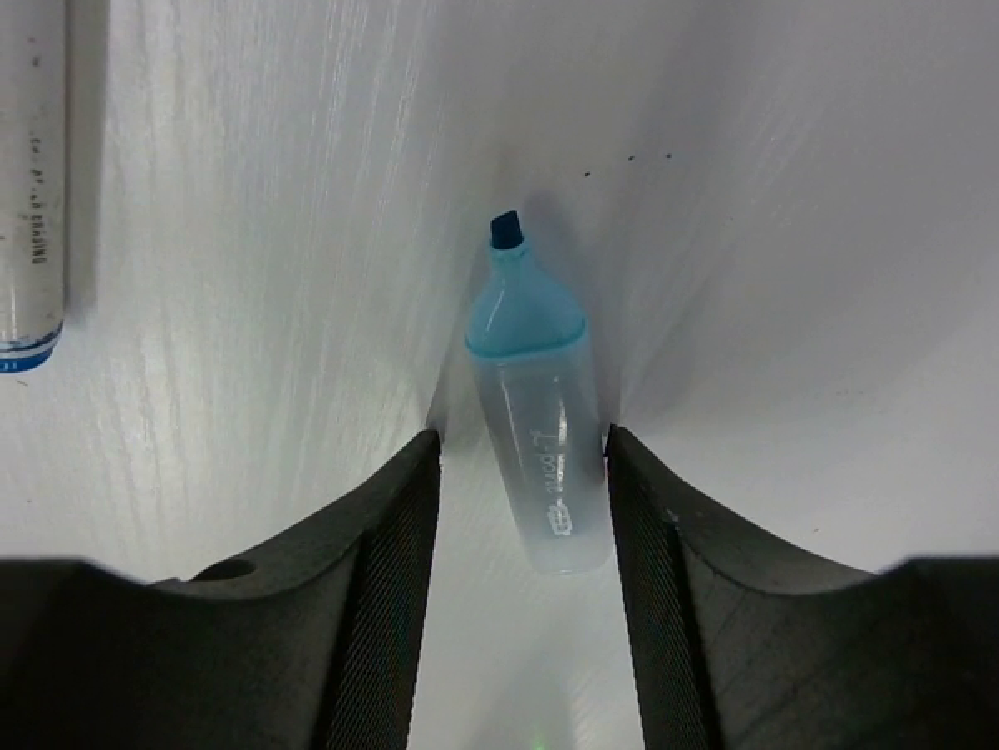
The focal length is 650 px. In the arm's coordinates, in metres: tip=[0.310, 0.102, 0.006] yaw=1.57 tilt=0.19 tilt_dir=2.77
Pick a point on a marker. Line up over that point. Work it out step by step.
Marker: pixel (27, 105)
Where the gripper would land: (520, 443)
Offset right in the picture ≈ -0.064 m
Offset up in the picture ≈ 0.083 m
Picture right, in the arm's axes = (cos(yaw), sin(yaw)) = (cos(1.57), sin(1.57)) = (0.001, 1.000)
Picture up, in the arm's axes = (-sin(yaw), cos(yaw)) = (-1.000, 0.001)
Move = offset right * picture right + offset up * picture up = -0.064 * (0.001, 1.000) + 0.083 * (-1.000, 0.001) = (-0.083, -0.064) m
Goal = tip + move = (0.310, 0.102) + (-0.083, -0.064) = (0.227, 0.038) m
Length of the move = sqrt((-0.083)^2 + (-0.064)^2) = 0.105 m
Lined up already (within 0.02 m)? 0.105 >= 0.02, so no
